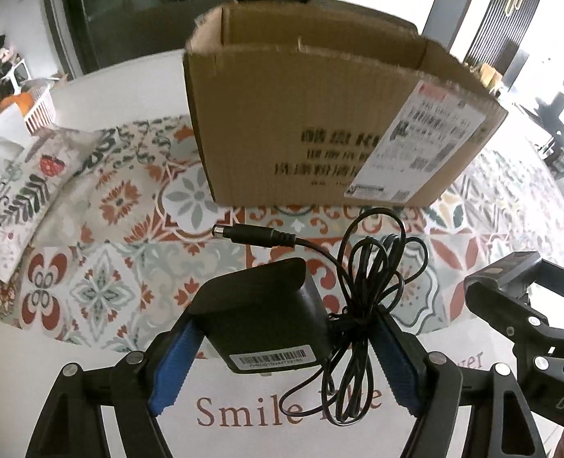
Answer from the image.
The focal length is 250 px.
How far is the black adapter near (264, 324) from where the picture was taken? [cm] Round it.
Approx. 9 centimeters.
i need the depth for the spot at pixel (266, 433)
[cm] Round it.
Approx. 14 centimeters.
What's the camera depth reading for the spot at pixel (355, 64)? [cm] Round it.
Approx. 11 centimeters.
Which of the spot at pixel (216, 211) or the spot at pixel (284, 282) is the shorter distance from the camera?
The spot at pixel (284, 282).
